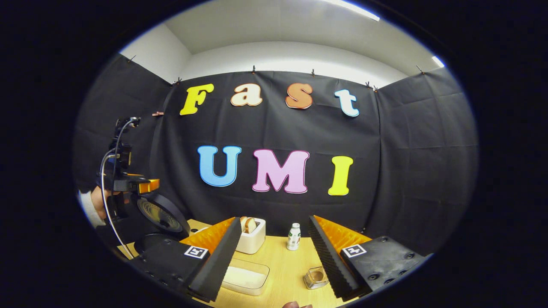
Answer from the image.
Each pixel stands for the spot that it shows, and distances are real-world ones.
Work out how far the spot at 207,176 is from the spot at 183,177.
My estimate is 0.207 m.
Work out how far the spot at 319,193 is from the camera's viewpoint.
0.869 m, roughly.
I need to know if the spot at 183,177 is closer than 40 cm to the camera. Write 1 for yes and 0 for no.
0
